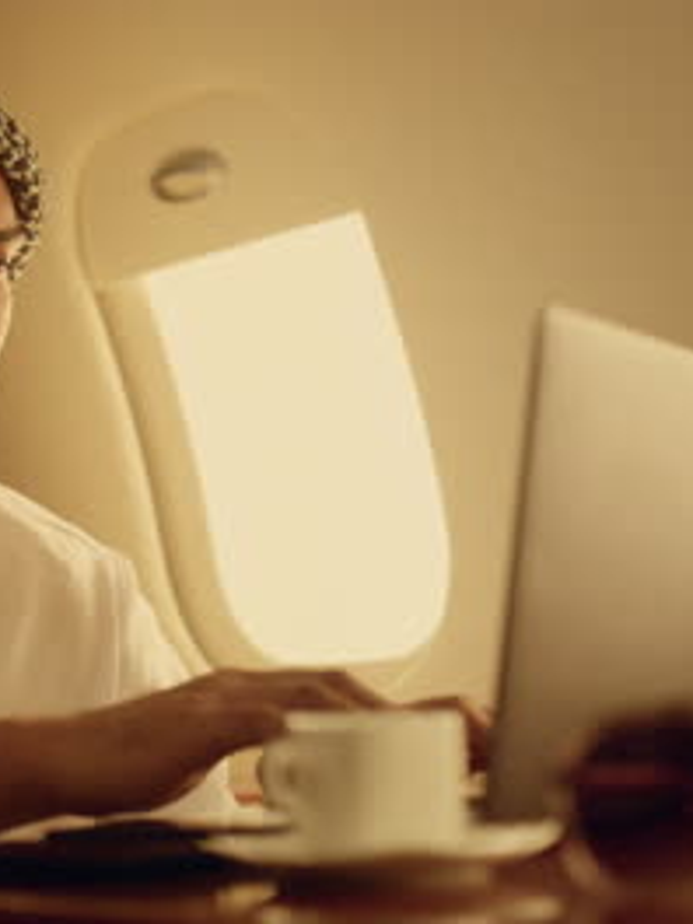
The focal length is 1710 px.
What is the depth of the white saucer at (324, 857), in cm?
92.4
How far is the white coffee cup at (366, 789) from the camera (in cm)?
89.8
